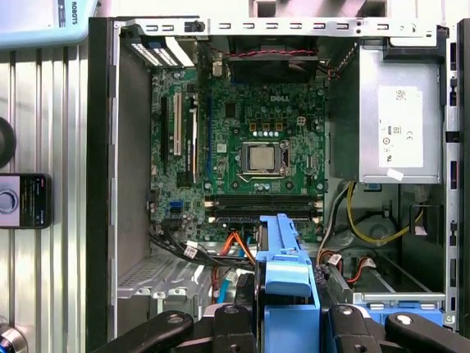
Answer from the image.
Question: Say the phone is blown rightward. Does it drift toward the edge or the middle of the image?
Answer: the middle

Question: Would it be wrong to say the phone is in the right half of the picture?
Answer: yes

